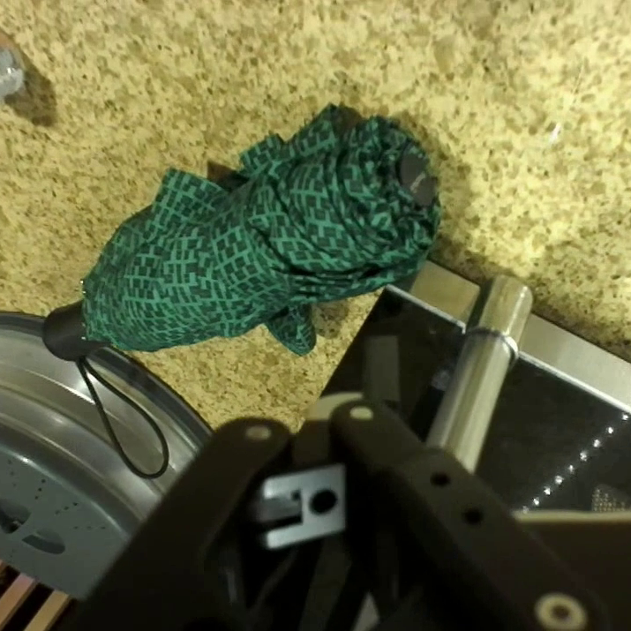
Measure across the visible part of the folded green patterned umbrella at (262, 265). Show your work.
True size ≈ 9.6 cm
Edge pixels: (225, 173), (299, 354)
Apparent size = √((299 − 225)² + (354 − 173)²) = 196 px
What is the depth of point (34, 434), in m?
0.405
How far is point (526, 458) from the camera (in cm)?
26.0
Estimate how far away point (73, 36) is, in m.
0.294
